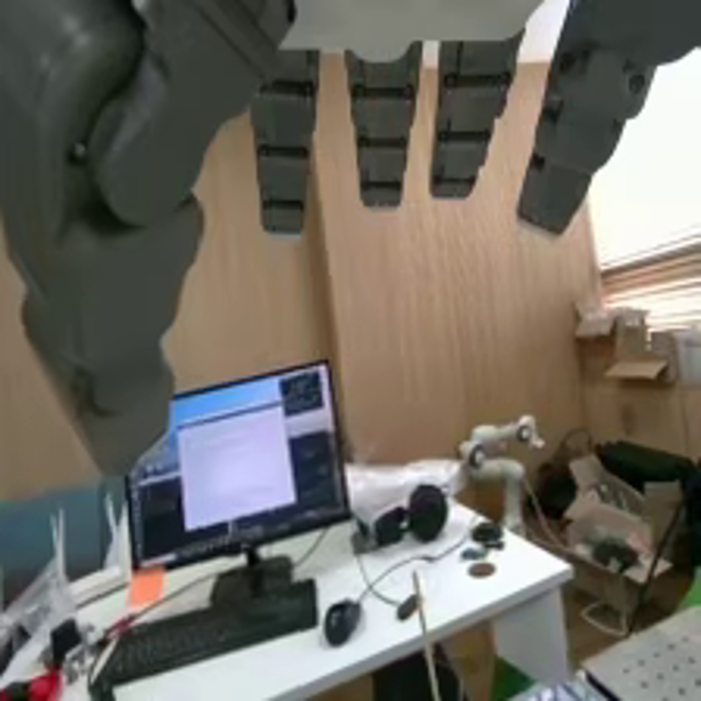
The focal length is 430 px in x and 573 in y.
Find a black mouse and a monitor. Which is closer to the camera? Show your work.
Black mouse: pixel (342, 618), depth ≈ 81.9 cm
Monitor: pixel (236, 467), depth ≈ 108.5 cm
Comparison: 81.9 < 108.5
Answer: black mouse
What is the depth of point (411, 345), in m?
2.794
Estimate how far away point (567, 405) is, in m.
3.192
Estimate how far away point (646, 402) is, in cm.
273.4
